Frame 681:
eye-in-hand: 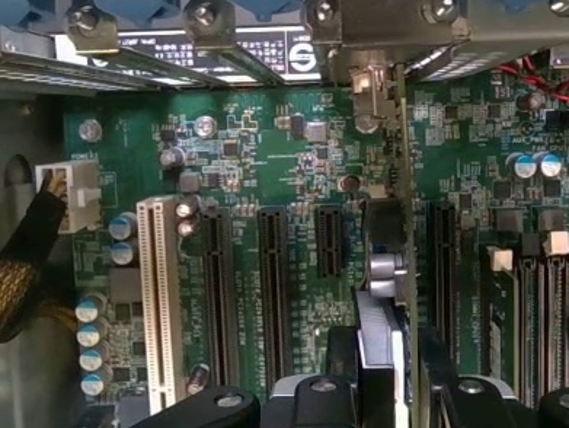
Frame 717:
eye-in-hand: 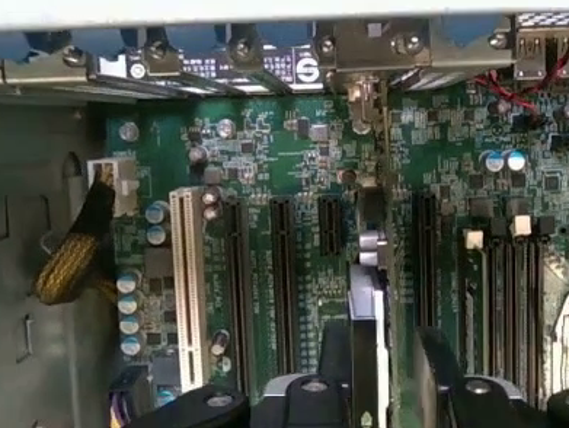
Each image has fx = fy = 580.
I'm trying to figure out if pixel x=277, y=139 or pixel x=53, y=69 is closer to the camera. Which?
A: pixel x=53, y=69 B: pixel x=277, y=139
A
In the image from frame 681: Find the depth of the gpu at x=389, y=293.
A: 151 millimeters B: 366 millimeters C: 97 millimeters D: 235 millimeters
A
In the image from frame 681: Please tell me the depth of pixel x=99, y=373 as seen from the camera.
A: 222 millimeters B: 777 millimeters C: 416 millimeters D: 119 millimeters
A
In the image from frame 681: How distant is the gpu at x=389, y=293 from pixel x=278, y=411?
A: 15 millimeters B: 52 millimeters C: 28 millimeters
B
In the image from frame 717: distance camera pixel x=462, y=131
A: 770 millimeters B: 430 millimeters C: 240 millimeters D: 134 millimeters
C
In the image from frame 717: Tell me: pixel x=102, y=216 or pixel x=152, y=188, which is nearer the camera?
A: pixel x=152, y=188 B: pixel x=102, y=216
B
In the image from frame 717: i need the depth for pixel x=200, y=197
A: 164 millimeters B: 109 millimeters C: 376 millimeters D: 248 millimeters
D
